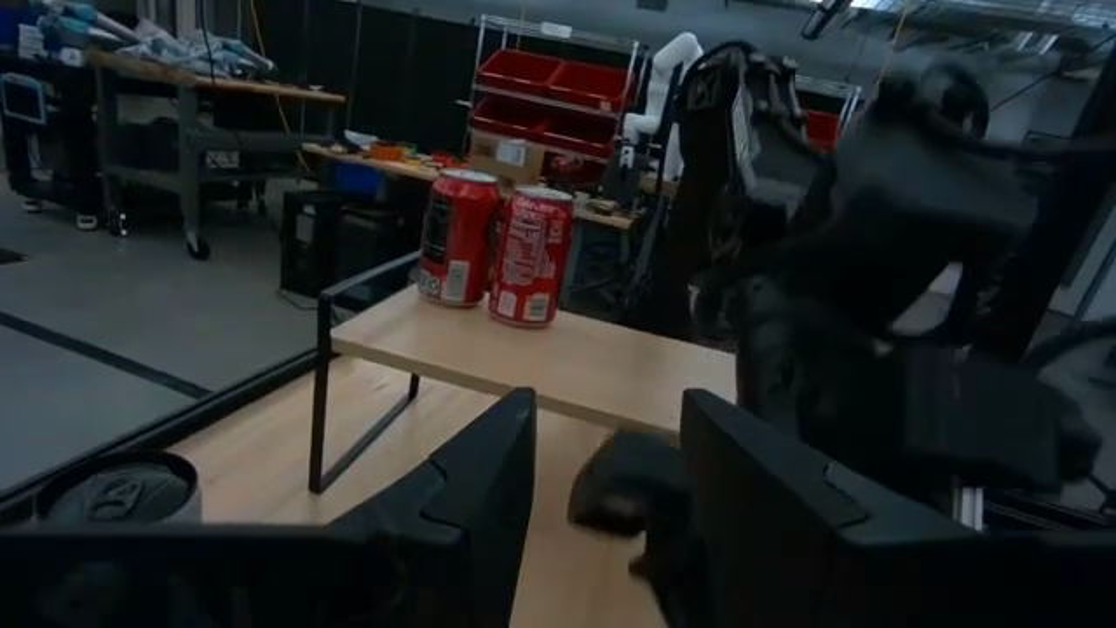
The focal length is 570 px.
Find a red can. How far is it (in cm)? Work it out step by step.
Pixel: (462, 208)
Edge pixels: (447, 304), (468, 171)
Span in pixels = sqrt((468 - 447)^2 + (304 - 171)^2) = 135 px
Real span: about 12.4 cm
Depth = focal length * real span / span in pixels = 570 * 12.4 / 135 = 52.4 cm
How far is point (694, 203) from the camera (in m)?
0.563
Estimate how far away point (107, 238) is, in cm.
324.8
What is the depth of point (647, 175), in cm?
260.2
